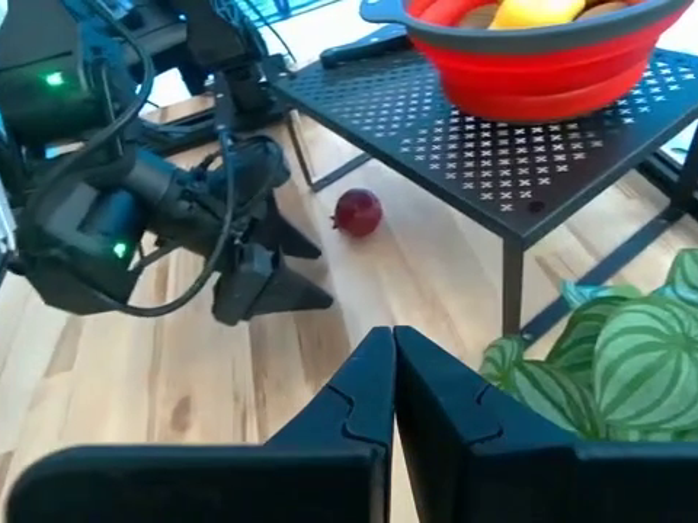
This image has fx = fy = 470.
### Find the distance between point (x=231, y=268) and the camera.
Around 33.4 cm.

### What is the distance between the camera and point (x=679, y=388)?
Around 19.6 cm.

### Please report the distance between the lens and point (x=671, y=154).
Around 44.0 cm.

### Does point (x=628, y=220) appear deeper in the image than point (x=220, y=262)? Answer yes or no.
Yes.

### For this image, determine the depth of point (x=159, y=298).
Around 50.4 cm.

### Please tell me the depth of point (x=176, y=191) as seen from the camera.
Around 35.1 cm.

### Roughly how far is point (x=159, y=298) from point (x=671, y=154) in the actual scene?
Around 52.9 cm.

